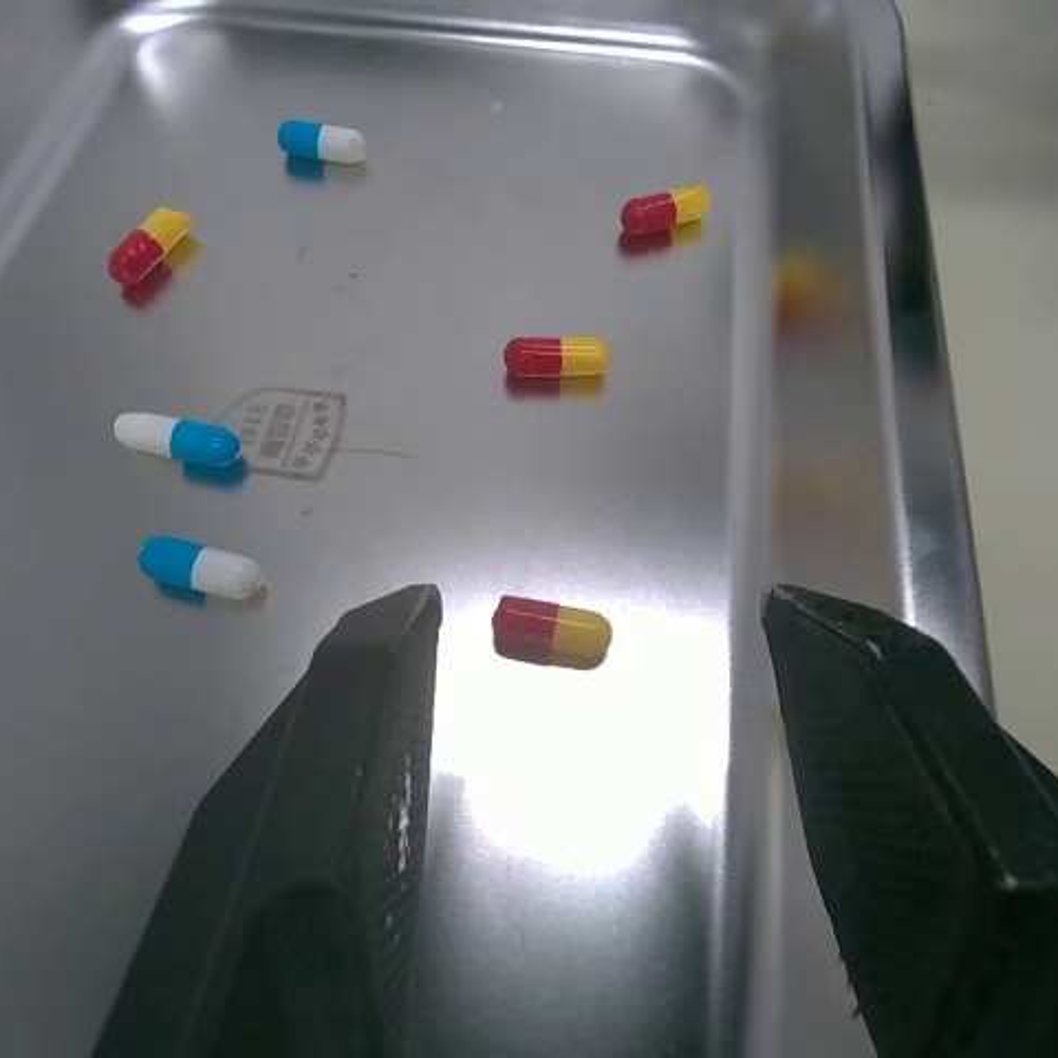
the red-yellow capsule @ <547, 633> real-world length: 18 mm.
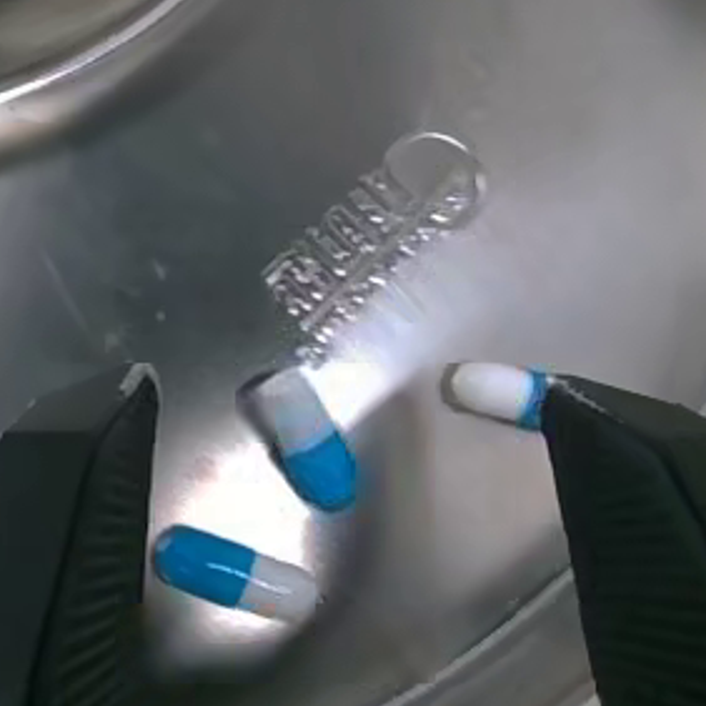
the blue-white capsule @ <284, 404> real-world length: 19 mm.
